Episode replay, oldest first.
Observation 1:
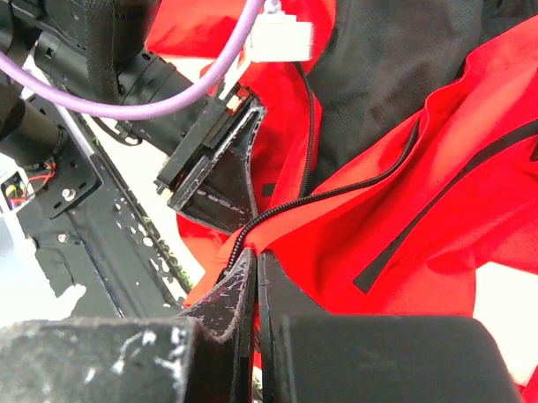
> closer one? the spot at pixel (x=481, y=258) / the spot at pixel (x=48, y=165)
the spot at pixel (x=481, y=258)
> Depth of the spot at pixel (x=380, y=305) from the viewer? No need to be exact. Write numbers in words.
twenty-six centimetres
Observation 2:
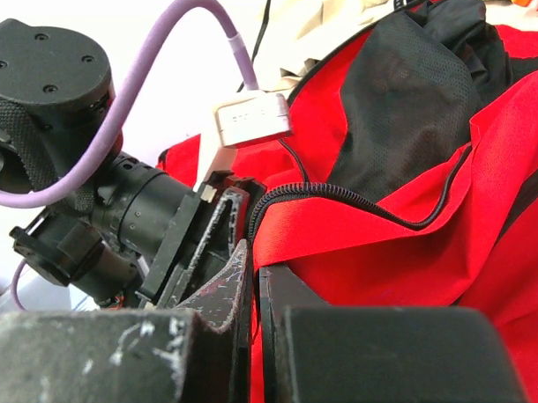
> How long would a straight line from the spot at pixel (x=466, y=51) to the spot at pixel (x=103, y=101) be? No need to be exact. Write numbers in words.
thirty-two centimetres
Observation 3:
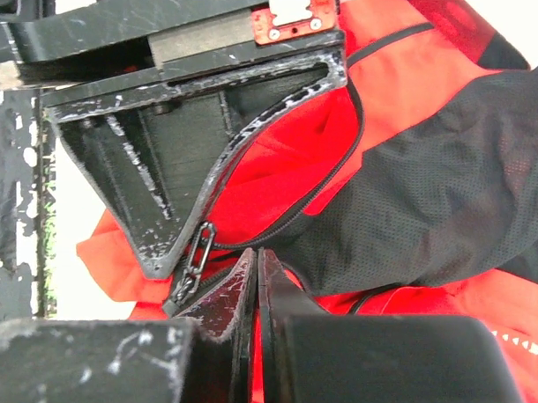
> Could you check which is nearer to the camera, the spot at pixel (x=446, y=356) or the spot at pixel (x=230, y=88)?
the spot at pixel (x=446, y=356)
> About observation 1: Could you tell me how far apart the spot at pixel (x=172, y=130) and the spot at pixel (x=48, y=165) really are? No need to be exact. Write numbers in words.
twenty-six centimetres
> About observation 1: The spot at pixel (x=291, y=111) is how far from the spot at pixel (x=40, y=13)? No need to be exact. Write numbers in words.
nineteen centimetres
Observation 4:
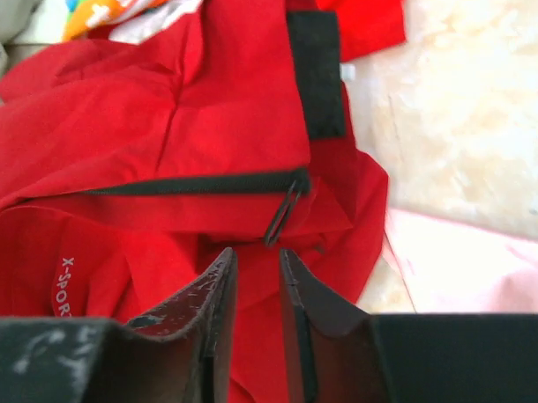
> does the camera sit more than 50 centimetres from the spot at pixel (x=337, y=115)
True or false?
false
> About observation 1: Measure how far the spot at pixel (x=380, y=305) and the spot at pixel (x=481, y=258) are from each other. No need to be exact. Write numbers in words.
nine centimetres
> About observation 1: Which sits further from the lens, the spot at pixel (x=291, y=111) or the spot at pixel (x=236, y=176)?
the spot at pixel (x=291, y=111)
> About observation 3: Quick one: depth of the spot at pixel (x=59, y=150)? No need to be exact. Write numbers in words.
twenty-four centimetres
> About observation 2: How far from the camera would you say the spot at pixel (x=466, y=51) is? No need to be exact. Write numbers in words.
thirty-three centimetres
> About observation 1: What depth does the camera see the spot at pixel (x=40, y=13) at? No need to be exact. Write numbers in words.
nineteen centimetres
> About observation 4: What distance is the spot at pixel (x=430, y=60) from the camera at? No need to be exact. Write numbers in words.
thirty-two centimetres
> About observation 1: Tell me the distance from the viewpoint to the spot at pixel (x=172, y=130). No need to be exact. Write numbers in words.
twenty-four centimetres
